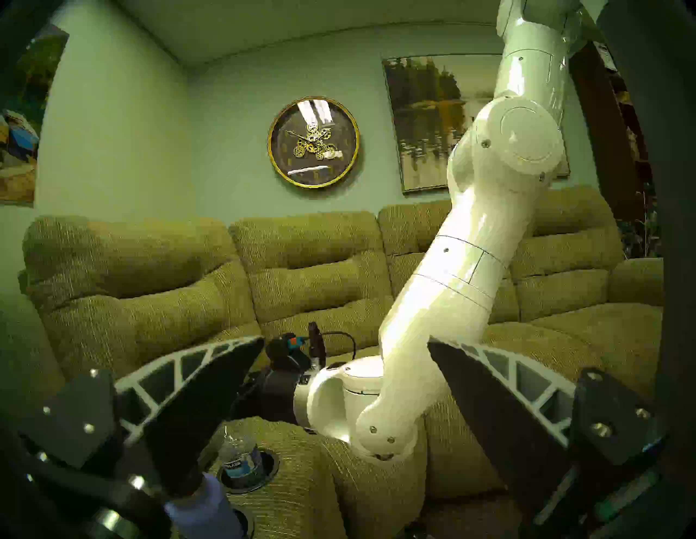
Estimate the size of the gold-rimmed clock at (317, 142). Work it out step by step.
Physical size ≈ 59.2 cm
Edges: (267, 142), (359, 142)
Apparent size = 359 - 267 = 92 px
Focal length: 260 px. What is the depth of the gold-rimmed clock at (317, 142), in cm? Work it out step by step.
Depth = focal length · physical size / apparent size = 260 · 59.2 / 92 = 167.3 cm
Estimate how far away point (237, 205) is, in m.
1.775
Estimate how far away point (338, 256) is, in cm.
126.2
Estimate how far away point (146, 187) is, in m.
1.330
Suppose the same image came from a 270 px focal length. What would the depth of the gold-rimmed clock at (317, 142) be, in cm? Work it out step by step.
Depth = focal length · physical size / apparent size = 270 · 59.2 / 92 = 173.7 cm
